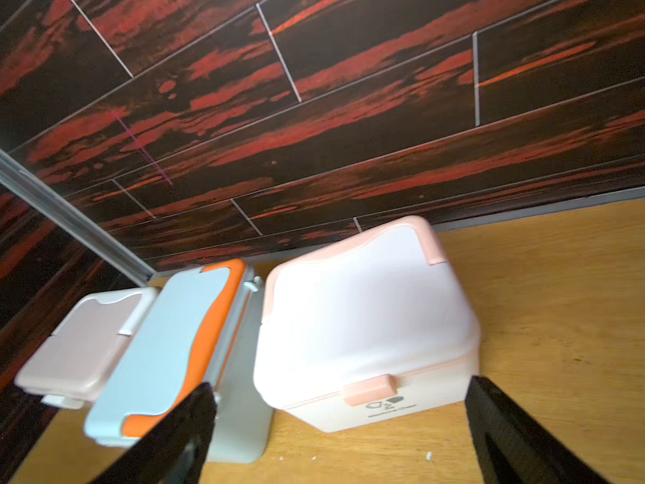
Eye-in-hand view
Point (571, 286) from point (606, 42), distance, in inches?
10.4 in
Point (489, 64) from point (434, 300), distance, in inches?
11.1 in
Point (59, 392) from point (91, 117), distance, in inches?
15.9 in
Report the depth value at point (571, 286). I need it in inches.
13.0 in
